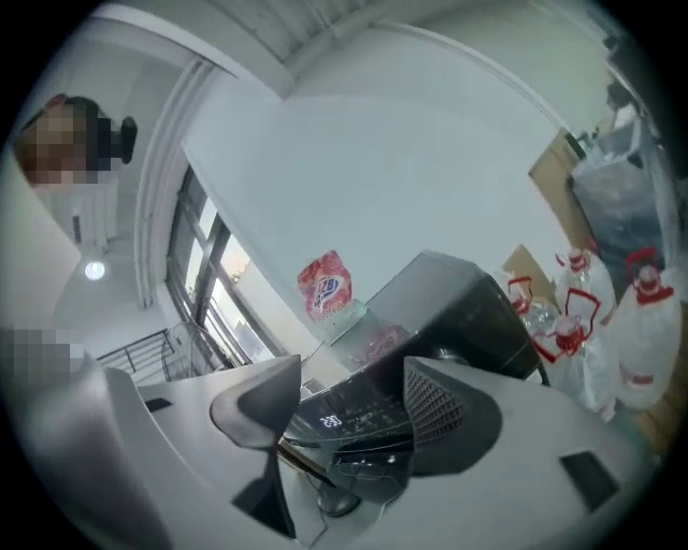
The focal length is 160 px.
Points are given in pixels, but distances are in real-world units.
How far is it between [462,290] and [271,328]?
2126mm

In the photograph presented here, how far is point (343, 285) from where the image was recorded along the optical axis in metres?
0.524

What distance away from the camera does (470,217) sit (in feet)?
2.375

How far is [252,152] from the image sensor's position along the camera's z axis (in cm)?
107.5

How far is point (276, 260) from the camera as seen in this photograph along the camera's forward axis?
3.911 ft

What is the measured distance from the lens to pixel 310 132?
897 mm

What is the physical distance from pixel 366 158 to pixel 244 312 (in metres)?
2.226

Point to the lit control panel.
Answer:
(345, 414)

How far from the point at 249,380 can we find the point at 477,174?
1.150m

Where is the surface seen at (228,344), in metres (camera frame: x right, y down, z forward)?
(-2.088, 1.169, 2.393)

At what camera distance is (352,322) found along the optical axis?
464 mm

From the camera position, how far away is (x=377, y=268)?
37.52 inches

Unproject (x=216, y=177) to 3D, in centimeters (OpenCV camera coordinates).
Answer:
(-138.3, -107.2, 129.2)

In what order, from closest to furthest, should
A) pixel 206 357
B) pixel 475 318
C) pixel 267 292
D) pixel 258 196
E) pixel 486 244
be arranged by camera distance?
pixel 475 318 → pixel 486 244 → pixel 258 196 → pixel 267 292 → pixel 206 357

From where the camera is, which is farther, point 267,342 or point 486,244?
point 267,342

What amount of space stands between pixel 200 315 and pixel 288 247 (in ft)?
9.989

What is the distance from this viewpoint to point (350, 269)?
1009mm

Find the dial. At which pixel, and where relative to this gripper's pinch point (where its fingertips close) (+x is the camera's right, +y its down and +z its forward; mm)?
[443,351], offset (105, 21, 36)

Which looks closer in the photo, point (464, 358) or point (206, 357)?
point (464, 358)
